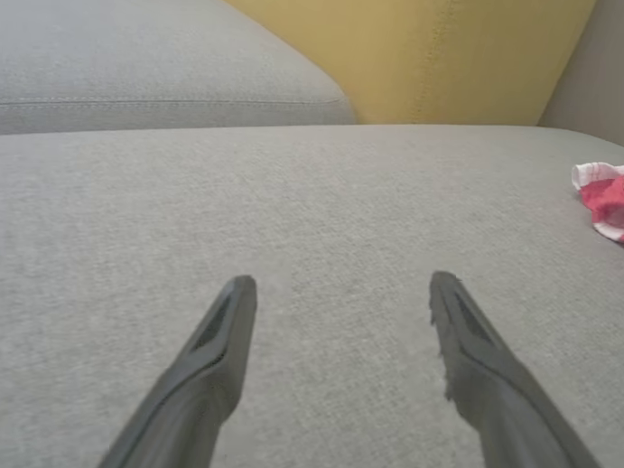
(1) The yellow back cushion @ [395, 5] is how far from the camera (centimetres)? Round it. Just the number.
Solution: 58
(2) Point [384, 43] is how far from the camera (centimetres)? Round it. Just the number.
Solution: 60
(3) Point [436, 432] is how far from the camera (centimetres)? Round it. Just the number.
Solution: 14
(4) Point [65, 427] is how far from the camera (centimetres)? Round it. Just the number.
Solution: 13
(5) Point [190, 387] is how far from the camera (centimetres)? Round it. Just the number.
Solution: 8
